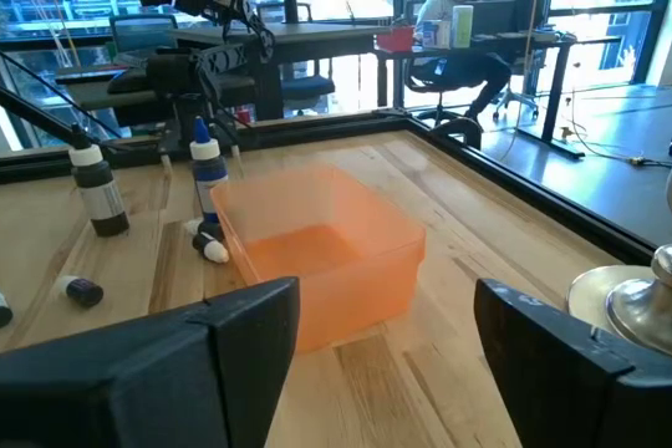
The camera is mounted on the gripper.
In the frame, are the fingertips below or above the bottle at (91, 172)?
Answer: below
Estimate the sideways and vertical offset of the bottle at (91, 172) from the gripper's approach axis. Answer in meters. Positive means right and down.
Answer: [-0.275, 0.035]
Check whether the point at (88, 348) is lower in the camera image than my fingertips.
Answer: yes
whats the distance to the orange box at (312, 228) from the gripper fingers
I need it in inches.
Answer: 12.4
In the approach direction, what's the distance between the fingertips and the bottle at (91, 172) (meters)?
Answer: 0.294
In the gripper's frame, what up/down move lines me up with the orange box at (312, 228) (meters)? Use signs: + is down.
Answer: 0.094
